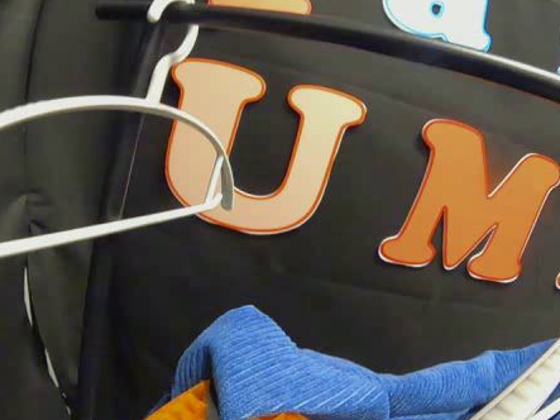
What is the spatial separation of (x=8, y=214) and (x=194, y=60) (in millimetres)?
446

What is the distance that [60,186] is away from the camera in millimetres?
643

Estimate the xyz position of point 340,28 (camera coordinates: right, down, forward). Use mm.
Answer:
(37, -116, 207)

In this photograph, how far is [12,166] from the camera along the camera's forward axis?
0.573 m

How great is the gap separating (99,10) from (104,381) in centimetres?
91.0

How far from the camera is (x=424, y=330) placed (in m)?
0.775

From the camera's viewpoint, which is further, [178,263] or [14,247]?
[178,263]

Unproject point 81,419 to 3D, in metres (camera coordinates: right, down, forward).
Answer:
(-0.172, 0.222, 0.290)

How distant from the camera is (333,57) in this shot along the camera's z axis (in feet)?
2.044

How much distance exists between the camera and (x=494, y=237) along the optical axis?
0.718 metres

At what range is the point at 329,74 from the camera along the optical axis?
2.066 feet

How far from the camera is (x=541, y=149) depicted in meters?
0.677

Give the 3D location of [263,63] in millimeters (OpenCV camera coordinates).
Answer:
(-22, -269, 619)

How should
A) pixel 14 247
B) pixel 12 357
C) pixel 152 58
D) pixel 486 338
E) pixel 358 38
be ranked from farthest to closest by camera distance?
pixel 486 338 > pixel 12 357 > pixel 152 58 > pixel 358 38 > pixel 14 247

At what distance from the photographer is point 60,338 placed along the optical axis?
73.5 cm

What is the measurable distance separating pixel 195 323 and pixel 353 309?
1.023 ft

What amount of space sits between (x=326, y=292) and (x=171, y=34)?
60.6 cm

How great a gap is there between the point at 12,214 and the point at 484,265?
0.898 meters

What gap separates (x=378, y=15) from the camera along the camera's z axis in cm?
61.8

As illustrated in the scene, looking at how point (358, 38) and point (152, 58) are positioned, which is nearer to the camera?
point (358, 38)

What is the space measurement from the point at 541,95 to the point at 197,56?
1.820ft

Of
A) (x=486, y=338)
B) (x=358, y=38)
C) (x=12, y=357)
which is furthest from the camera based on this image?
(x=486, y=338)

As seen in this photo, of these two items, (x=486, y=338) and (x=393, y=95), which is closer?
(x=393, y=95)
